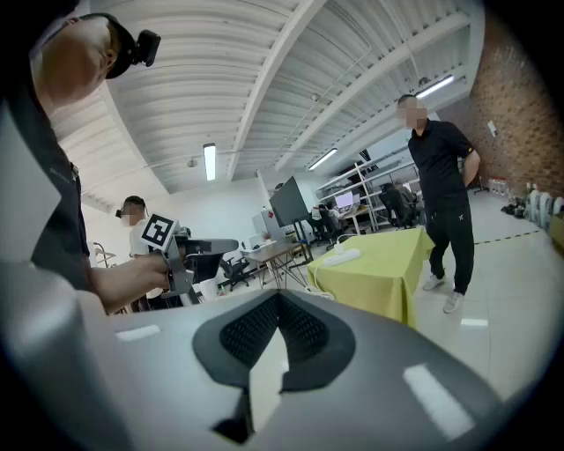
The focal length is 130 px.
Query: Guess how far pixel (241, 110) is from the lens.
Result: ~1.62 meters.
Query: How much distance lies between pixel (246, 214) and the strip at (343, 256), point to point? Write "NOT_FOUND" for anything that's not in the picture.
Result: ~3.21 meters.
